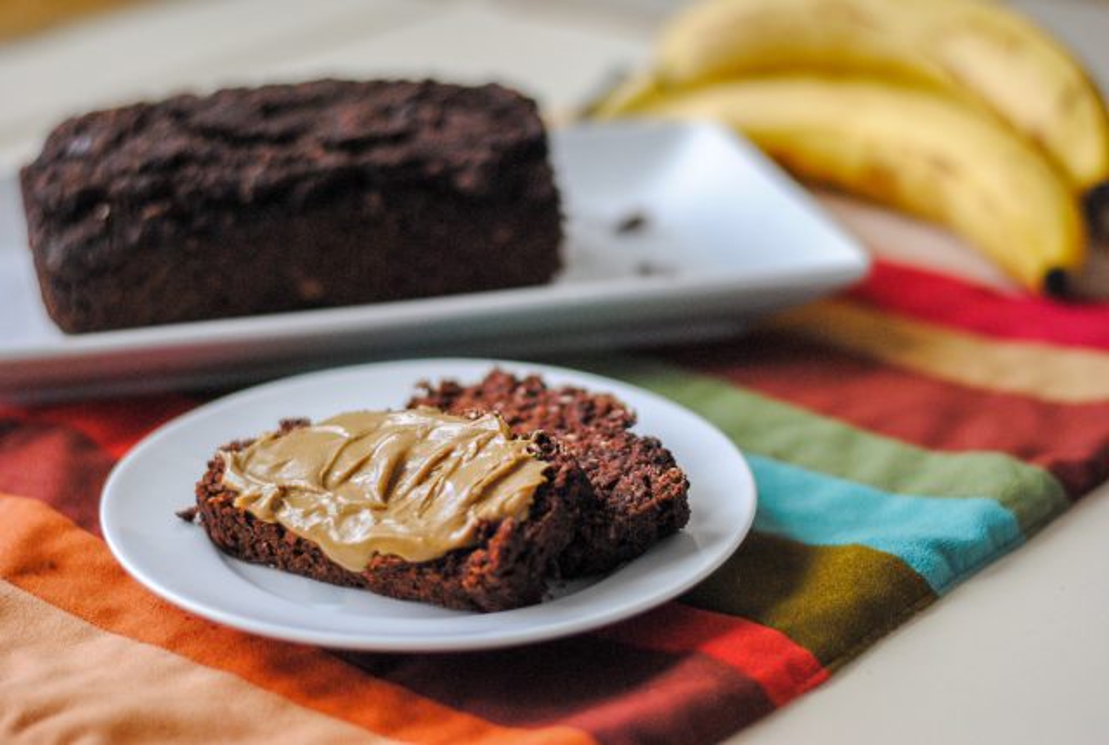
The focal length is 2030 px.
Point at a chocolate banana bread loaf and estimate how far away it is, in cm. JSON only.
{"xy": [291, 200], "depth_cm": 66.1}
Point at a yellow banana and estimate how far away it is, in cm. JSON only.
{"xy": [908, 160], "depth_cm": 79.3}
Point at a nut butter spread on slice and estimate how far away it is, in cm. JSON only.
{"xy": [387, 482], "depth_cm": 51.3}
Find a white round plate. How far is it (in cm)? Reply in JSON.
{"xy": [371, 614], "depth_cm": 50.3}
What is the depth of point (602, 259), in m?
0.732
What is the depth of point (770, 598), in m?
0.530
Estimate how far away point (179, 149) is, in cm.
66.1
